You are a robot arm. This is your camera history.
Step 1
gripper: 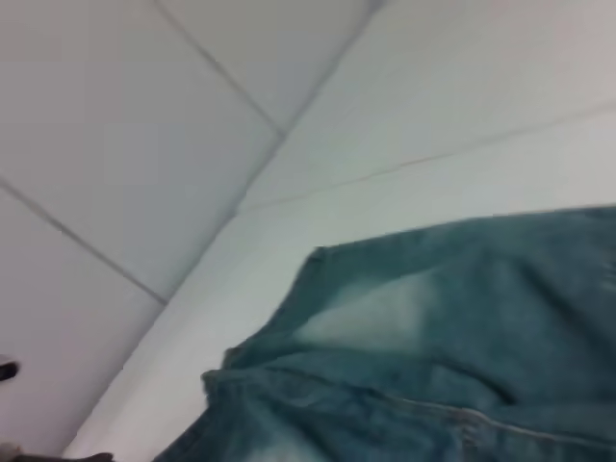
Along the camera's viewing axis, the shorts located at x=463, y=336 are 40 centimeters out.
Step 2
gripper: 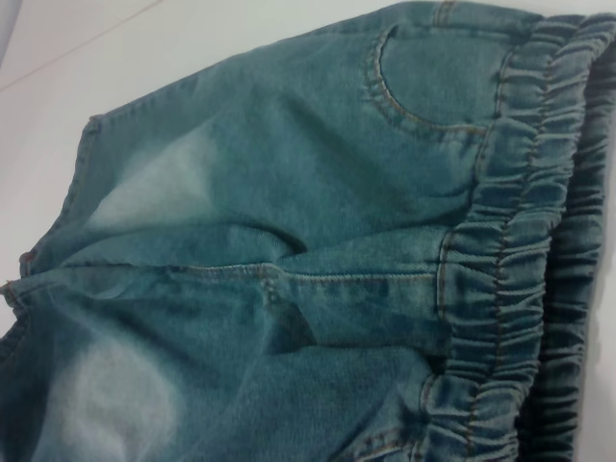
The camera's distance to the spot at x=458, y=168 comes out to 29 centimeters.
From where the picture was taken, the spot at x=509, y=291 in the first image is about 39 centimeters away.
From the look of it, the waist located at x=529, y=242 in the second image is 25 centimeters from the camera.
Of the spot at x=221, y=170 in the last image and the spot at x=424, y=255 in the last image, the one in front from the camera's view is the spot at x=424, y=255 in the last image.
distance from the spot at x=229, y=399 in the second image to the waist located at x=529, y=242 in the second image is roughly 20 centimeters
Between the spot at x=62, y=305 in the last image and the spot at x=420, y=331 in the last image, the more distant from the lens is the spot at x=62, y=305 in the last image.
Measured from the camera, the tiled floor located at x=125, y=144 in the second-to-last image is 95 centimeters away.
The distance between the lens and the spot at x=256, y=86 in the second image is 40 centimeters.
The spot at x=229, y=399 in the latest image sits 35 centimeters from the camera.
